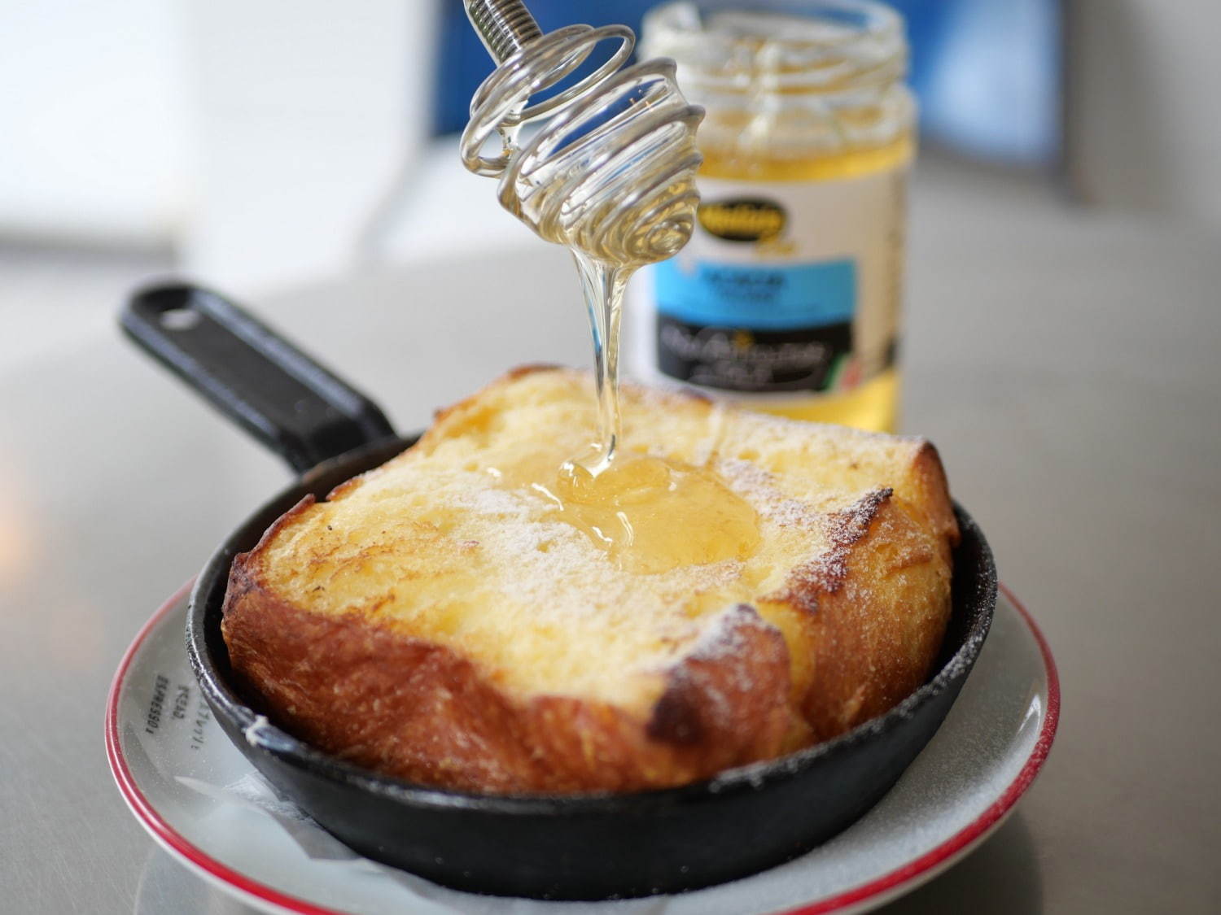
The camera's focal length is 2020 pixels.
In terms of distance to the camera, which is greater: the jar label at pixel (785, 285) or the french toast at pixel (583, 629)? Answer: The jar label
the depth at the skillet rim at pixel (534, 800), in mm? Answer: 370mm
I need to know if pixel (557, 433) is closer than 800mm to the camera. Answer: Yes
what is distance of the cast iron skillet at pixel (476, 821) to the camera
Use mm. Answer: 372mm
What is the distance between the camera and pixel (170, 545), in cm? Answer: 59.6cm
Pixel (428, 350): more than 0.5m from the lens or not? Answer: Yes
